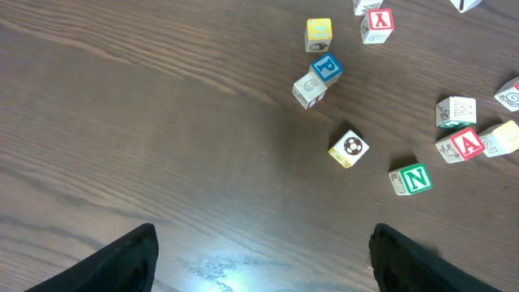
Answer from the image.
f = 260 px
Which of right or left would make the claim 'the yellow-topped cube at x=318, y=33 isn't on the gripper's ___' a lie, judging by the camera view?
right
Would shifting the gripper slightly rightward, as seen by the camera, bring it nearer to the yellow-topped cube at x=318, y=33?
yes
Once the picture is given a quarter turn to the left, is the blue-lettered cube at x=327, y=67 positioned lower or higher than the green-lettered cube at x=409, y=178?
lower
